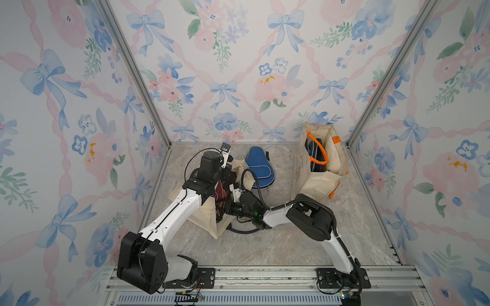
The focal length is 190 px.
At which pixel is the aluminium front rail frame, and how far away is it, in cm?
(225, 280), 76.5 cm
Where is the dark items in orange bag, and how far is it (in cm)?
(315, 151), 93.2 cm
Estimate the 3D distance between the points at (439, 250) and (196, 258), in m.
0.915
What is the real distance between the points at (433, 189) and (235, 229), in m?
0.793
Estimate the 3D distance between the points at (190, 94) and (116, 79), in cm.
32.7
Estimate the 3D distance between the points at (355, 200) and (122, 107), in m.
1.191
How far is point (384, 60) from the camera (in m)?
0.867
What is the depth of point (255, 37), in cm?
81.0
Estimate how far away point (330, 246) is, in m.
0.585
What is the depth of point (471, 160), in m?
0.579
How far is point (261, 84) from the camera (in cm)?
96.7
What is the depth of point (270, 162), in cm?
113.5
